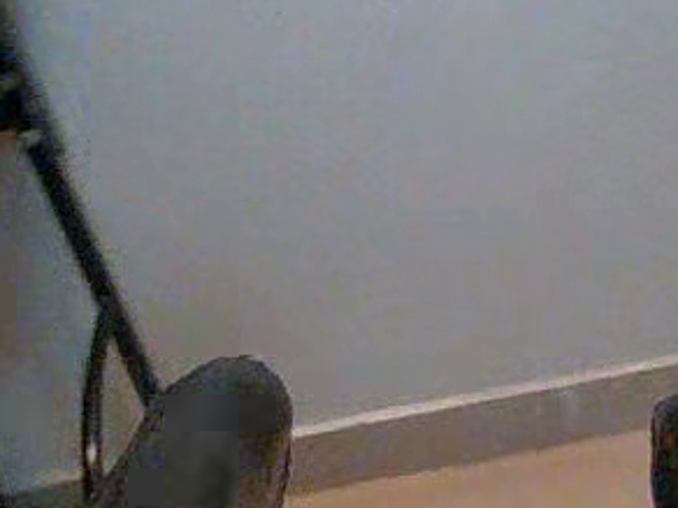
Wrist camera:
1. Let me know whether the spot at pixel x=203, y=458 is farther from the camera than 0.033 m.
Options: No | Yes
Yes
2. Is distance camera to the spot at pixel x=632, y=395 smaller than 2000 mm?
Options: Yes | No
Yes
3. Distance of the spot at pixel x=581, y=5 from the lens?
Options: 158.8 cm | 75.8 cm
75.8 cm
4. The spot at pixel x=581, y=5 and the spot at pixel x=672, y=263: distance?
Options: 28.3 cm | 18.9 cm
28.3 cm
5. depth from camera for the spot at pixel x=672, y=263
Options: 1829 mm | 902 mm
902 mm
